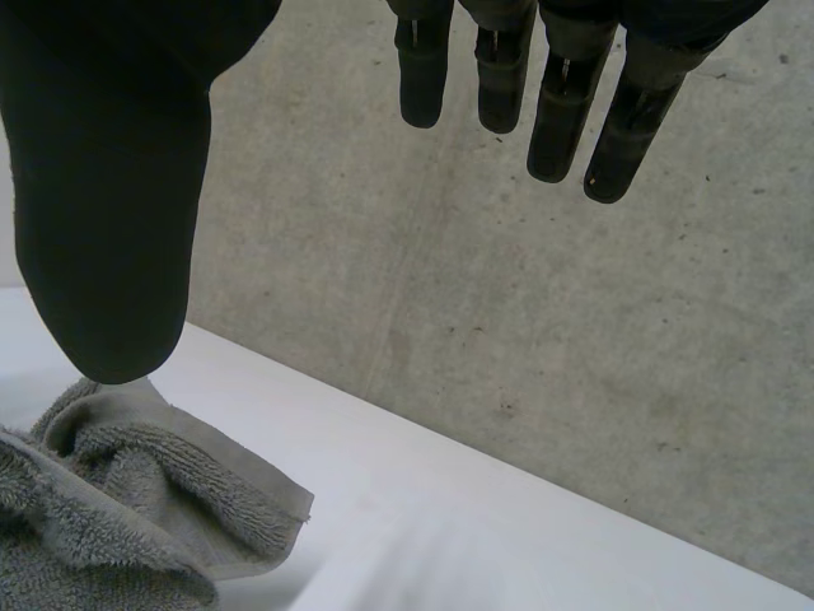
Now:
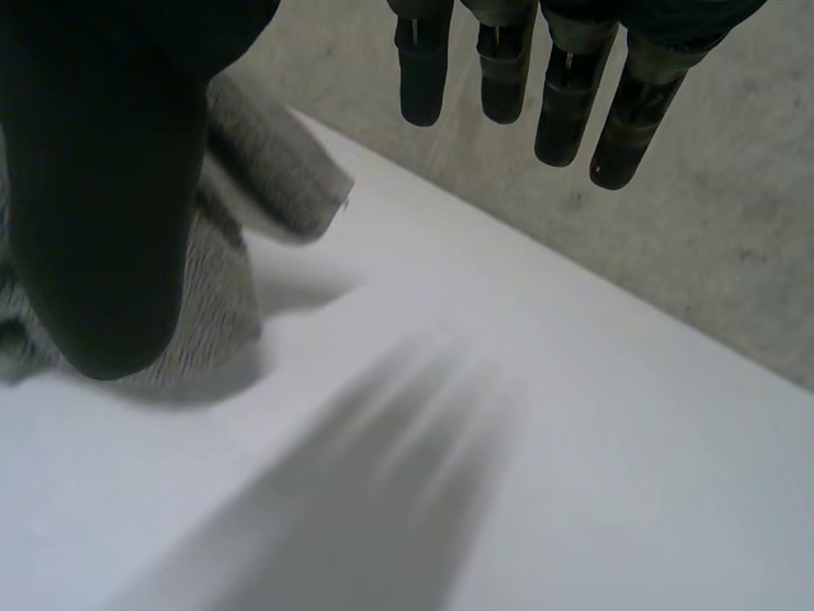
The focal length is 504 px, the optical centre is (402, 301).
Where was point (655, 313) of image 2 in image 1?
[598, 511]
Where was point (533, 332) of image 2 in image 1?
[492, 577]
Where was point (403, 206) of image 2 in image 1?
[350, 442]
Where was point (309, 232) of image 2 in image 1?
[278, 557]
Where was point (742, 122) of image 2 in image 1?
[628, 337]
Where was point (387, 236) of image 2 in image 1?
[339, 487]
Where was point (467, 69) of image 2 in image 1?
[393, 304]
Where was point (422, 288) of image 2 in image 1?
[381, 550]
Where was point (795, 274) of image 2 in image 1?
[706, 460]
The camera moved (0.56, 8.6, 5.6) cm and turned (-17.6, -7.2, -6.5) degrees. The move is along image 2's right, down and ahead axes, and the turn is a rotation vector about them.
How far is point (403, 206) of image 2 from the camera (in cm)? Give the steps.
Same point in image 1: (350, 442)
Lens distortion: small
With the camera's turn undone = (350, 442) rotated by (17.6, 7.2, 6.5) degrees = (408, 281)
Parallax in y = 281 − 206 = 75 px
Pixels from centre = 281 − 301 = -20 px
Depth = (focal length × move down − pixels from centre × move ahead) / parallax = (504 × 8.6 − (-20) × 5.6) / 75 = (4334.4 − (-112)) / 75 = 4446.4 / 75 = 59.3 cm
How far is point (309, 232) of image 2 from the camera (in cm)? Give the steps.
Same point in image 1: (278, 557)
Lens distortion: small
With the camera's turn undone = (278, 557) rotated by (17.6, 7.2, 6.5) degrees = (335, 370)
Parallax in y = 370 − 232 = 138 px
Pixels from centre = 370 − 301 = 69 px
Depth = (focal length × move down − pixels from centre × move ahead) / parallax = (504 × 8.6 − 69 × 5.6) / 138 = (4334.4 − 386.4) / 138 = 3948 / 138 = 28.6 cm
